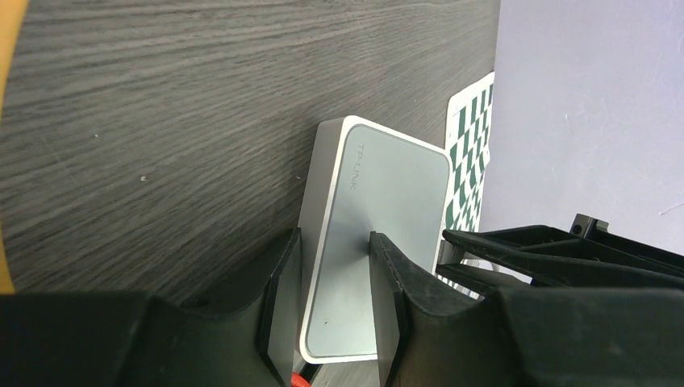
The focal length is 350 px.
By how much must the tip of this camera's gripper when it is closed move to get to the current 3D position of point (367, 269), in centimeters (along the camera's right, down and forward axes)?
(1.5, 1.6, 1.2)

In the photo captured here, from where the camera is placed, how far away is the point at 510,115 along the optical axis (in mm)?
671

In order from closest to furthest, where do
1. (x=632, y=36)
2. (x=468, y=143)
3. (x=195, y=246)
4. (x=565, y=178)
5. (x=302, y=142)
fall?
(x=195, y=246)
(x=302, y=142)
(x=468, y=143)
(x=632, y=36)
(x=565, y=178)

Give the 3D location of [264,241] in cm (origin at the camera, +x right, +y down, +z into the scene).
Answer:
(-3.1, 1.9, 14.1)

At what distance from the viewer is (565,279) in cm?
17.6

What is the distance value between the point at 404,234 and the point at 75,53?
5.43 inches

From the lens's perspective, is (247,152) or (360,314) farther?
(360,314)

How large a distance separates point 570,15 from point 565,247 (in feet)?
1.781

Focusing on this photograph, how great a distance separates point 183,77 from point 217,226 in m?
0.048

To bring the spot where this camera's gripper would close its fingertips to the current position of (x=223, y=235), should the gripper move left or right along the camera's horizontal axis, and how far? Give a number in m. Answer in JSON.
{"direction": "left", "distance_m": 0.038}

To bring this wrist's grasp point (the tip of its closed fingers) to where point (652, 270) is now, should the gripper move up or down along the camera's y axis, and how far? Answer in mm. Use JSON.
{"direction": "down", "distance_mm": 20}

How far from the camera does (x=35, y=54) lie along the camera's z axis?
69mm

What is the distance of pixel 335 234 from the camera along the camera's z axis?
5.71 inches

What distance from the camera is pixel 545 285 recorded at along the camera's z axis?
0.598 ft

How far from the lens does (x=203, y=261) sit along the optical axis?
115mm

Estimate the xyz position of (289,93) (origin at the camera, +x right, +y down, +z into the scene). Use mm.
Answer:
(-21, -41, 140)

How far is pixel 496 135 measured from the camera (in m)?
0.700

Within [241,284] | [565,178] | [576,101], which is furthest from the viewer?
[565,178]

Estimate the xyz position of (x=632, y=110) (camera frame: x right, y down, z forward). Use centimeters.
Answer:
(49.1, -14.3, 58.2)

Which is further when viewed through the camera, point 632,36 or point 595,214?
point 595,214

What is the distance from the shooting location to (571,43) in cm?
58.1

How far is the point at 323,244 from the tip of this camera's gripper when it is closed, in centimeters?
0.8

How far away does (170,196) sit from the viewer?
101 mm

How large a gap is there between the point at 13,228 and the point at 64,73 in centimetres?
3.4

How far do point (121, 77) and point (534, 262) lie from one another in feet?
0.642

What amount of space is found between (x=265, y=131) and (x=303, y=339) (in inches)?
3.29

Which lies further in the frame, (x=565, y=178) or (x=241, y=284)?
(x=565, y=178)
